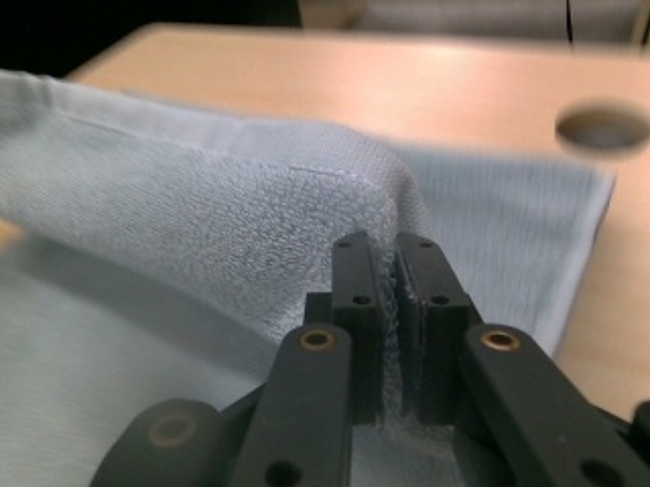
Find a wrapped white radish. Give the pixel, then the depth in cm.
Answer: I can't tell, because I don't see any wrapped white radish.
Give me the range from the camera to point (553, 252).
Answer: 19.4 cm.
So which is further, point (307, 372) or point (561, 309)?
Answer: Point (561, 309).
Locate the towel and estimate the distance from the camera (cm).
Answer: (218, 214), 13.6 cm
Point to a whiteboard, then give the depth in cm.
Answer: I'd need a view that shows the whiteboard, and this one doesn't.
